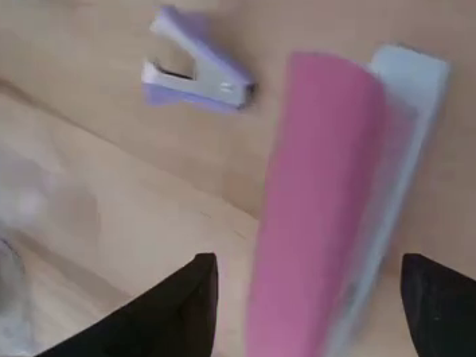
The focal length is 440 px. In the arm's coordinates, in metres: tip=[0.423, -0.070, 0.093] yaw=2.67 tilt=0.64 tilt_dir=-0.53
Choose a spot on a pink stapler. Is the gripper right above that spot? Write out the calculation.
Pink stapler: at (326, 210)
Going straight down, the gripper lands at: (434, 189)
Error right in the picture ≈ -0.009 m
Error up in the picture ≈ 0.010 m (as if seen from straight overhead; perspective puts the point's pixel below the landing spot)
Picture right, in the arm's axes = (cos(yaw), sin(yaw)) = (cos(2.67), sin(2.67)) = (-0.891, 0.454)
Picture up, in the arm's axes = (-sin(yaw), cos(yaw)) = (-0.454, -0.891)
Move = error right × picture right + error up × picture up = -0.009 × (-0.891, 0.454) + 0.010 × (-0.454, -0.891) = (0.003, -0.013) m
New position = tip + move = (0.423, -0.070) + (0.003, -0.013) = (0.426, -0.083) m
Length of the move = √(0.003² + (-0.013)²) = 0.013 m
Lined up (within 0.02 m)? 0.013 < 0.02, so yes
